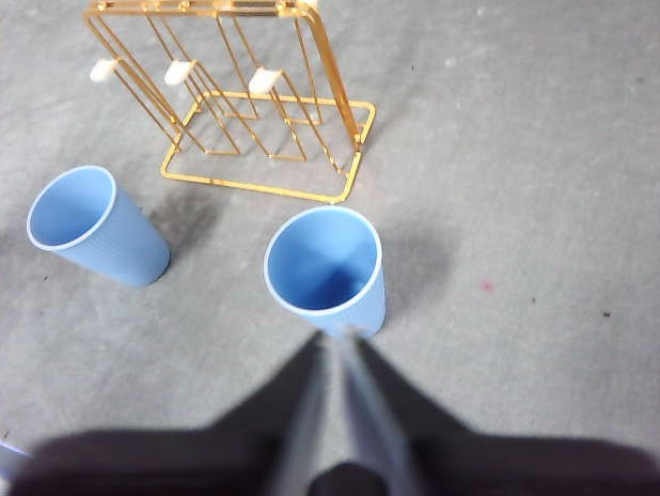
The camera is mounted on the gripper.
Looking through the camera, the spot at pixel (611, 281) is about 38 centimetres away.
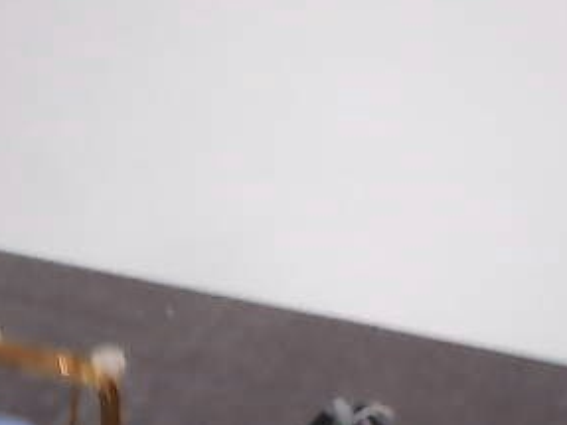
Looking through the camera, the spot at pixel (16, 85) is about 89 centimetres away.
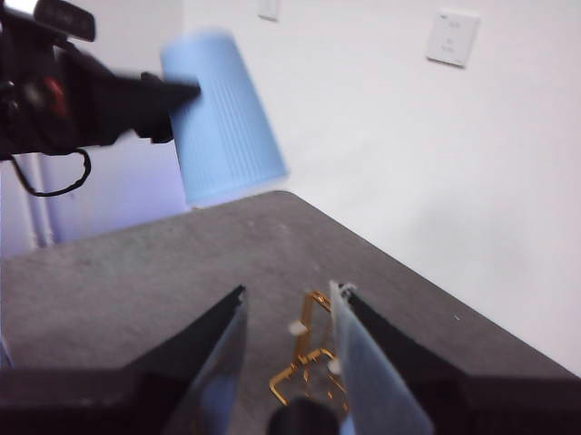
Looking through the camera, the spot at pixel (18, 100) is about 25 centimetres away.
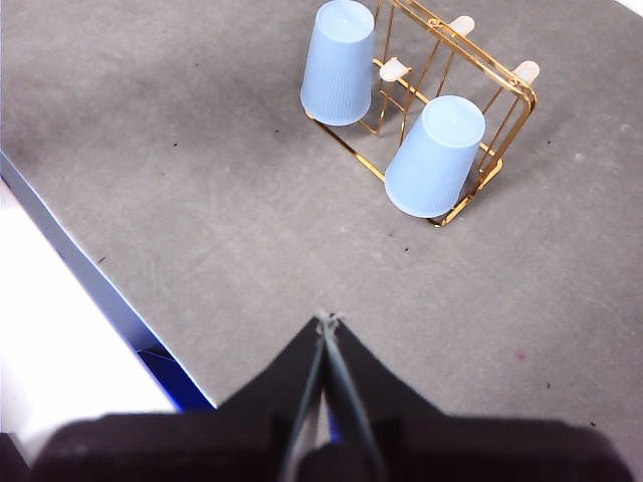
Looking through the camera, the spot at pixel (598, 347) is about 47 centimetres away.
